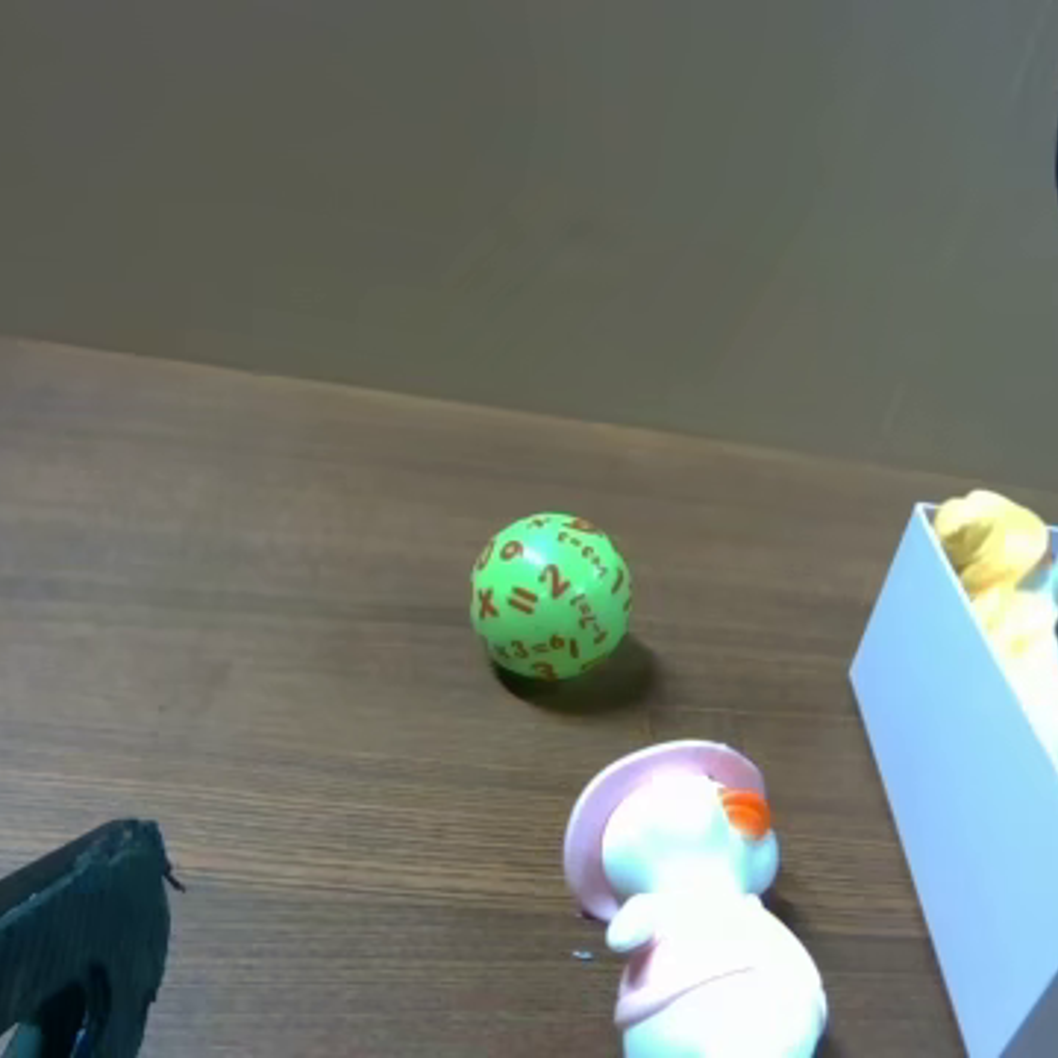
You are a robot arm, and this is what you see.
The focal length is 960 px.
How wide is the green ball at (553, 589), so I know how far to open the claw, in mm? 59 mm or so.
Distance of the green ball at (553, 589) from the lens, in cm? Estimated at 35.2 cm.
